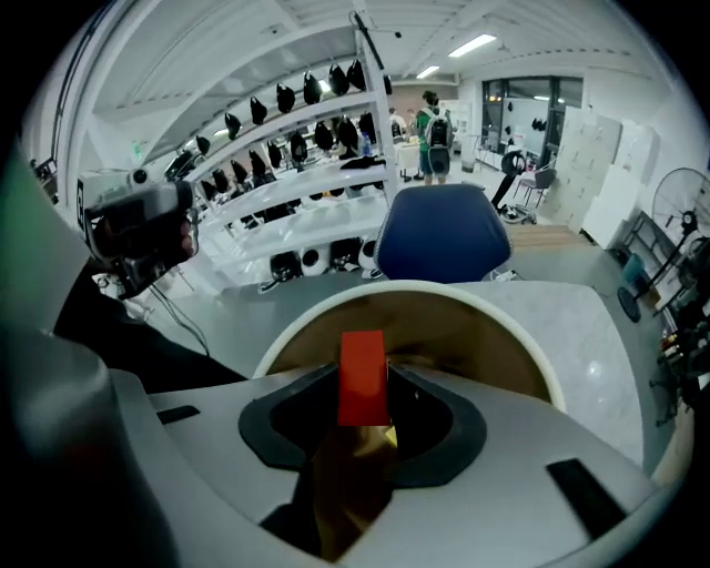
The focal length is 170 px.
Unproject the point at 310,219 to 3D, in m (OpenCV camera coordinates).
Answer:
(-0.507, -0.594, 1.469)

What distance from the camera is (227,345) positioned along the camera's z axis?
117.6 cm

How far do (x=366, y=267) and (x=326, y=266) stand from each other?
378mm

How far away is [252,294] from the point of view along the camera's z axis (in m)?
1.487

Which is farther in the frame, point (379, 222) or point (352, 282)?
point (352, 282)

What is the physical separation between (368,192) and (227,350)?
1.972 metres

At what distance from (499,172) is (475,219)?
471.9 centimetres

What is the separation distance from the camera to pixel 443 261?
21.24 inches

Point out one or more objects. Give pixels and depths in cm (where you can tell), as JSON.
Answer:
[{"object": "red block", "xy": [362, 374]}, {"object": "container", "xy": [408, 287], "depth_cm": 10.9}]

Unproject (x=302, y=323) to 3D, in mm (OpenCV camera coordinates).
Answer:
(-43, 29, 111)

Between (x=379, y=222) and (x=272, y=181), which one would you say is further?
(x=272, y=181)

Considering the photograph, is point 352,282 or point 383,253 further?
point 352,282

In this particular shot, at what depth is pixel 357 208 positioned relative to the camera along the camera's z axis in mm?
1395

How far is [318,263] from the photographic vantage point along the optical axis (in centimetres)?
148.7

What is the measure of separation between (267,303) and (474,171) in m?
4.976

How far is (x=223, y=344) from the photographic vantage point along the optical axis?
1.191 meters

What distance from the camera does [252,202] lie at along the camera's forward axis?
1.070 m

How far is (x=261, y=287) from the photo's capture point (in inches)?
59.33
